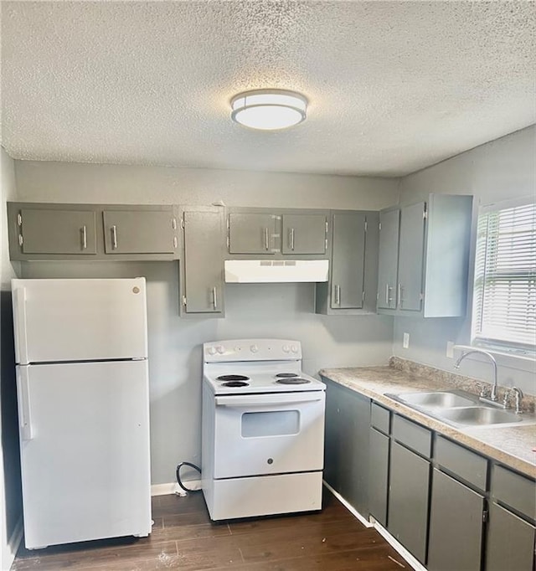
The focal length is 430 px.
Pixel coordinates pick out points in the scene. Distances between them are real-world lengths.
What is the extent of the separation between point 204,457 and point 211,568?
0.82 meters

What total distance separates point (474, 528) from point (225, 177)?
2.70 m

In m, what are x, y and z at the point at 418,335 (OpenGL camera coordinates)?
(1.16, -0.38, -3.33)

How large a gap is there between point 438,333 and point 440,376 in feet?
0.98

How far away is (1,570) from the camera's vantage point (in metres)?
2.36

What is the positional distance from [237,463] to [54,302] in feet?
5.06

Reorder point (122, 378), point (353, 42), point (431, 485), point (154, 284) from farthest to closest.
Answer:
point (154, 284) → point (122, 378) → point (431, 485) → point (353, 42)

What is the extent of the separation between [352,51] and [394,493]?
234 centimetres

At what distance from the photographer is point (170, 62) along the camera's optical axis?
64.2 inches

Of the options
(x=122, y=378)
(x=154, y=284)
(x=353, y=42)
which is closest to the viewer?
(x=353, y=42)

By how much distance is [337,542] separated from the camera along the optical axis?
2.69m

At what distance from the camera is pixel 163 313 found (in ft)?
10.7

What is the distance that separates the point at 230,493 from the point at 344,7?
2755 millimetres

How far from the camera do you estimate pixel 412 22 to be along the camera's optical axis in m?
1.38

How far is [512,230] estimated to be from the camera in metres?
2.48

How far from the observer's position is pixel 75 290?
8.47 ft

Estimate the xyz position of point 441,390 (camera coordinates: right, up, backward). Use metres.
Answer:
(1.12, -0.67, -2.77)

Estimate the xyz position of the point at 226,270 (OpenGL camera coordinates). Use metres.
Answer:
(-0.29, 0.10, -3.06)

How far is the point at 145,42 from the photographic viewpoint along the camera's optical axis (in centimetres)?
149

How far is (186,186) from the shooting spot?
10.8 feet

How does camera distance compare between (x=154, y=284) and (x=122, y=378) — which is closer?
(x=122, y=378)

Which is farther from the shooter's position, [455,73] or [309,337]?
[309,337]
